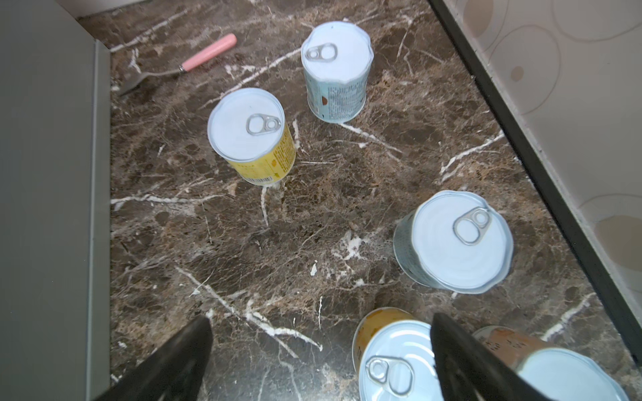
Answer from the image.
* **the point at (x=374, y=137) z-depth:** 27 cm
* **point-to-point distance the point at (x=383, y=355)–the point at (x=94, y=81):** 45 cm
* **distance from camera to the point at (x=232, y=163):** 21 cm
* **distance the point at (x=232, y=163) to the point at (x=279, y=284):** 12 cm
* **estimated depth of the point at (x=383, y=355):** 16 cm
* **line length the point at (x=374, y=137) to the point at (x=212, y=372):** 29 cm
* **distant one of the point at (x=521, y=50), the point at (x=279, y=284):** the point at (x=521, y=50)
